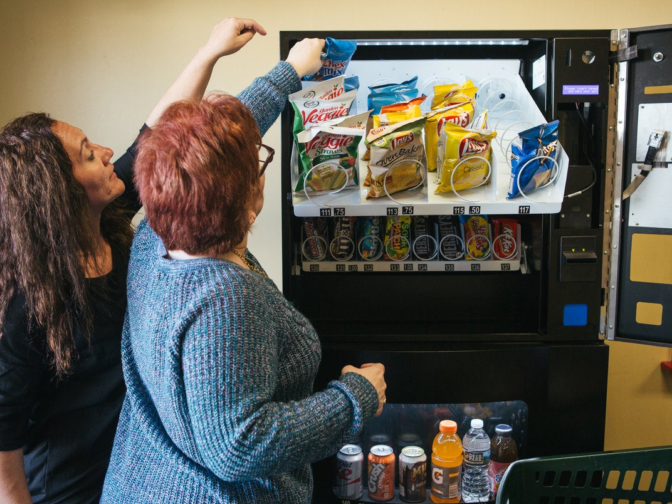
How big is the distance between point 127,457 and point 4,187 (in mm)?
590

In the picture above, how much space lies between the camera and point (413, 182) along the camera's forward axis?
155 centimetres

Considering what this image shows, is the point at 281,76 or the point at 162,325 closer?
the point at 162,325

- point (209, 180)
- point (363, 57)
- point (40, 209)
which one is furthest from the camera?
point (363, 57)

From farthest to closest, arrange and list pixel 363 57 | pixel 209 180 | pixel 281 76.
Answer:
pixel 363 57 > pixel 281 76 > pixel 209 180

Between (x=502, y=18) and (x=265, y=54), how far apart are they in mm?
919

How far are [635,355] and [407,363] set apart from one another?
1.25 metres

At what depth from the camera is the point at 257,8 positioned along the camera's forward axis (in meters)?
2.22

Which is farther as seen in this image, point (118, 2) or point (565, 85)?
point (118, 2)

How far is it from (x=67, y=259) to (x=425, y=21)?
1632 millimetres

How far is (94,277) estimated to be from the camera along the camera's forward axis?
127 cm

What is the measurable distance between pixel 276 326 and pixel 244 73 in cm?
154

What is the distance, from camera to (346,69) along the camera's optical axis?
1749 millimetres

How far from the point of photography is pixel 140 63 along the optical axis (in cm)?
226

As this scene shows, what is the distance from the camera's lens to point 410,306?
1804 millimetres

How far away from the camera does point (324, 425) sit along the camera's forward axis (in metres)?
0.95

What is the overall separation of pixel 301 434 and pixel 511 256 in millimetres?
1016

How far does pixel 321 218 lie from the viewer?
178 cm

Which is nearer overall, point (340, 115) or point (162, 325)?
point (162, 325)

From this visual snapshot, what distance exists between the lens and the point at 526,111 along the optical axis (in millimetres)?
1690

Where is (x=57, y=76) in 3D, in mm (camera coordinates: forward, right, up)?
(2271, -1107, 696)

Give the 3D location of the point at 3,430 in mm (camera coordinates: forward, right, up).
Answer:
(1131, -658, -354)

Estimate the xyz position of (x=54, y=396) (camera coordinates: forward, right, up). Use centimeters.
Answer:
(124, -61, -31)
